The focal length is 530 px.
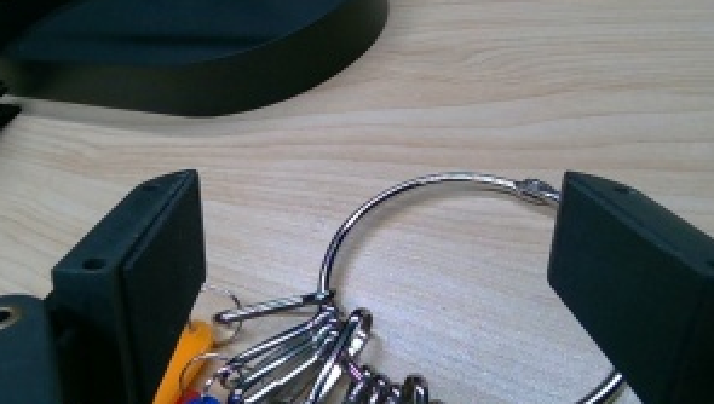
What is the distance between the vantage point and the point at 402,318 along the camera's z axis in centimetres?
15.3

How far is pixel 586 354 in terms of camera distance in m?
0.135

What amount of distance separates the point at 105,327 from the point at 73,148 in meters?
0.220

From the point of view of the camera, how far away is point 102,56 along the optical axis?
0.323 m

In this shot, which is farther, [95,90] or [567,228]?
[95,90]

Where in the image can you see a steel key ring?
[429, 185]

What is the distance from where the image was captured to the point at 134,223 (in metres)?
0.079

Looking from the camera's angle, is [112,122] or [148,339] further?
[112,122]

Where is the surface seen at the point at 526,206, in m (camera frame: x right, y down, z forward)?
(0.054, 0.001, 0.171)

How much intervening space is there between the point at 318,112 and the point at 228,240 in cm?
7.4

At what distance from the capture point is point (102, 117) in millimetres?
269

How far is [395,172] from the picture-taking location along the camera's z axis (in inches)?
7.64

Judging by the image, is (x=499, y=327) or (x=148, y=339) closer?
(x=148, y=339)

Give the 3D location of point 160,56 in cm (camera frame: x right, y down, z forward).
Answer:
(-11.6, -8.6, 30.5)

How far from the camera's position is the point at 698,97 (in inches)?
7.44

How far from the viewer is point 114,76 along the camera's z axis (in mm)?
250

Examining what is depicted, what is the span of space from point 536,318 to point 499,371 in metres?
0.019
